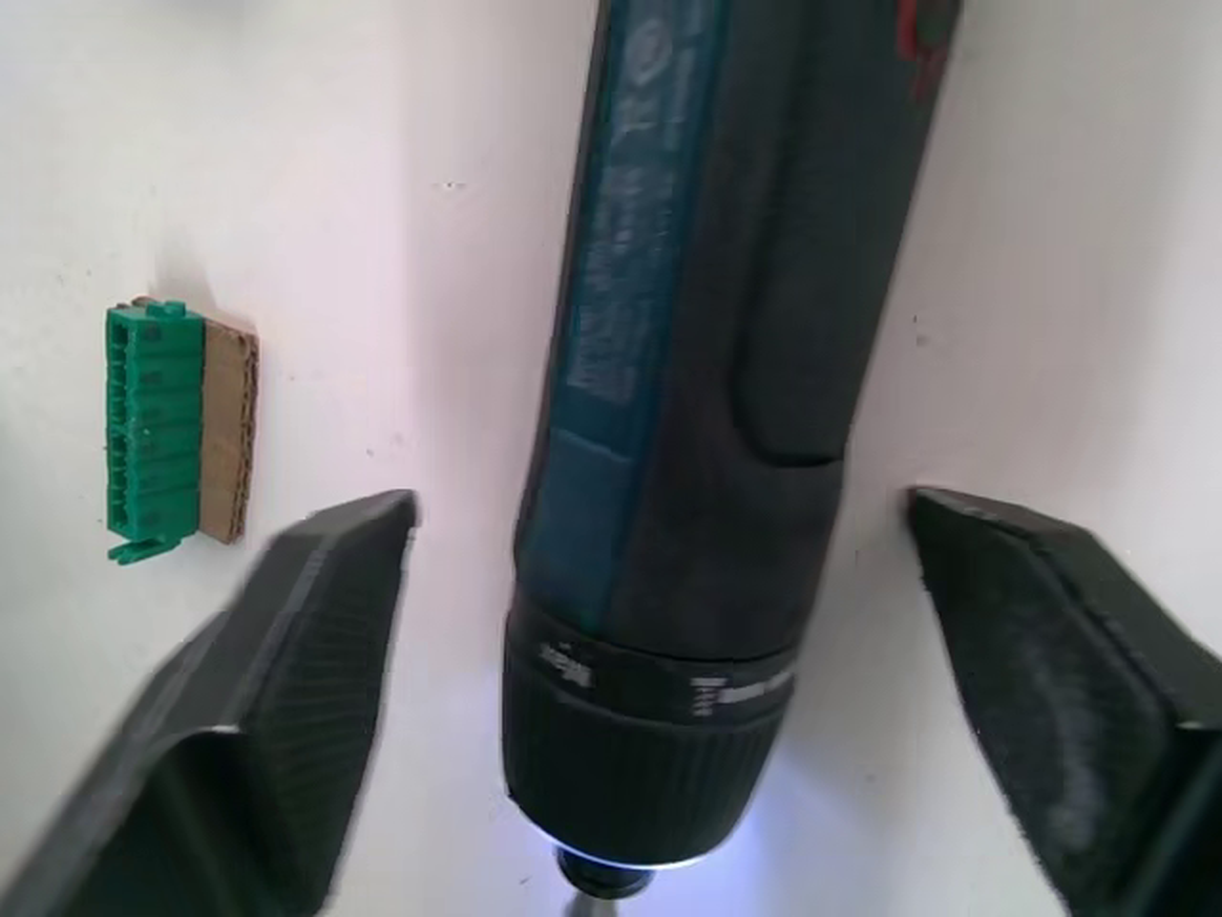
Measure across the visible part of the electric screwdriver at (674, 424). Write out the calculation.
Actual size ≈ 3.6 cm
Opposite edges: (544, 392), (842, 465)
Apparent size = sqrt((842 - 544)^2 + (465 - 392)^2) = 307 px
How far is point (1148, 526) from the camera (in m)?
0.091
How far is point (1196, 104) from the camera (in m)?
0.079
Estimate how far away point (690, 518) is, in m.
0.081
